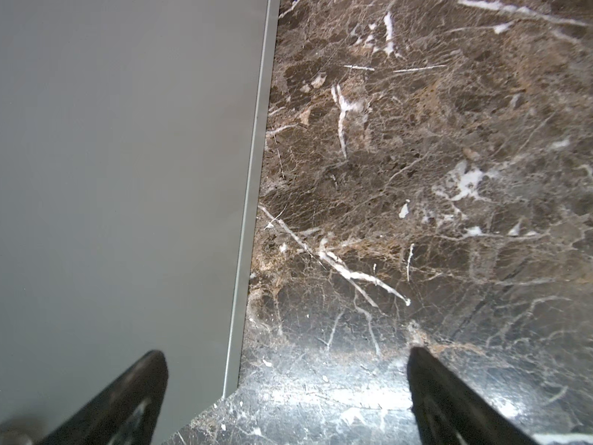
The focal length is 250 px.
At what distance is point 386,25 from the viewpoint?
0.756ft

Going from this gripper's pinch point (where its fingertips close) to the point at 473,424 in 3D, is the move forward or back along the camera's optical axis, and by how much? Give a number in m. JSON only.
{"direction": "back", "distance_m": 0.031}

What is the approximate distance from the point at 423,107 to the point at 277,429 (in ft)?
0.969

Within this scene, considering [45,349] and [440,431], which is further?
[45,349]

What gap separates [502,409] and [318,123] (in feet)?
0.815

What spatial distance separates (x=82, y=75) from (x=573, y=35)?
30.7cm

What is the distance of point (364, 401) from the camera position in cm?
20.4

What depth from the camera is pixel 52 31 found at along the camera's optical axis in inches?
4.28

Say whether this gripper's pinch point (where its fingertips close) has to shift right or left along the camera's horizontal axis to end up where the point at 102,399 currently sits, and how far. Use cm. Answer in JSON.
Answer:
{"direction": "left", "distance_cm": 4.8}

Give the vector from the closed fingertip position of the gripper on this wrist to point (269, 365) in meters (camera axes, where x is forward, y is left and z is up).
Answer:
(0.146, 0.022, -0.079)

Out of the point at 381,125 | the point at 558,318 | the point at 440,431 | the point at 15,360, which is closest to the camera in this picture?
the point at 440,431

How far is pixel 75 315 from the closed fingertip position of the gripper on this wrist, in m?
0.111

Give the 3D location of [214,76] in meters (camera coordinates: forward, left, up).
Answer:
(0.204, 0.068, 0.114)

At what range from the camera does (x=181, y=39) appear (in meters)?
0.172

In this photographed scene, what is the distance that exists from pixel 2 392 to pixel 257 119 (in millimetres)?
245

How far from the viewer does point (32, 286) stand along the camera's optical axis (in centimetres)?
10.7

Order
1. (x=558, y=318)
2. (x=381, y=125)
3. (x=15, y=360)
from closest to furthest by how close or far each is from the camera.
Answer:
(x=15, y=360) < (x=558, y=318) < (x=381, y=125)

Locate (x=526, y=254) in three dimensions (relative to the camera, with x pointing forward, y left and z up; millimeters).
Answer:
(175, -154, -20)

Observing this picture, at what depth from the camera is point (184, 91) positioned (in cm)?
17.7

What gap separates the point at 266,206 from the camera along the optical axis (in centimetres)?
26.1

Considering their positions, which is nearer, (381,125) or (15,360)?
(15,360)

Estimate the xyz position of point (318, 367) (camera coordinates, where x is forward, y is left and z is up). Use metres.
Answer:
(0.221, -0.019, -0.119)

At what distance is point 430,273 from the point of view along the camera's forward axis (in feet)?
0.643

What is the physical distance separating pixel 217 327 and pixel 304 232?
0.114 metres

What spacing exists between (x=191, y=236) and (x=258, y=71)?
177 millimetres

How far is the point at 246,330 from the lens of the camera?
0.254 meters

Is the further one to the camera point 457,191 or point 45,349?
point 457,191
